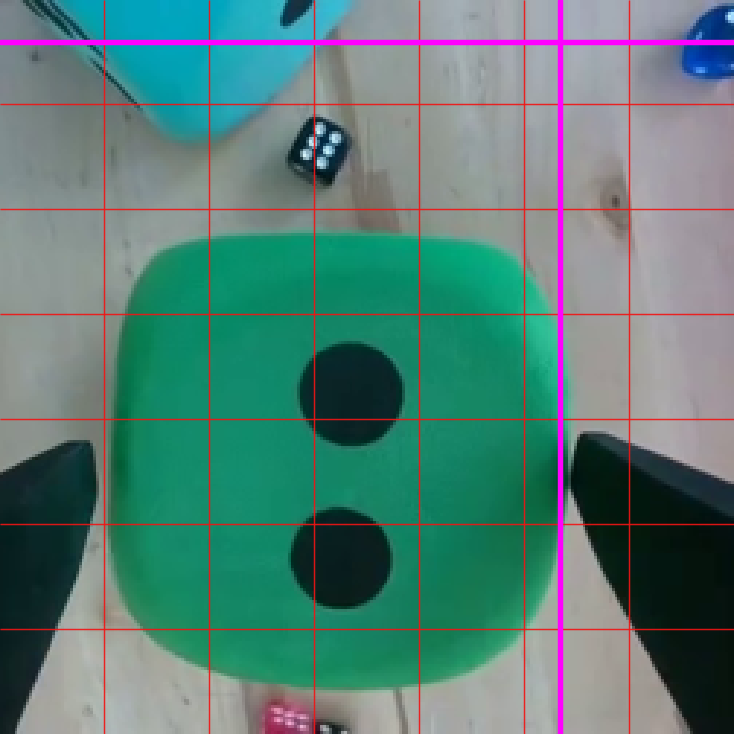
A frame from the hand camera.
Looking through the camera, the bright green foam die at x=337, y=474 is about 10.8cm away.
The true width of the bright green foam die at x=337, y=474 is 7.4cm.
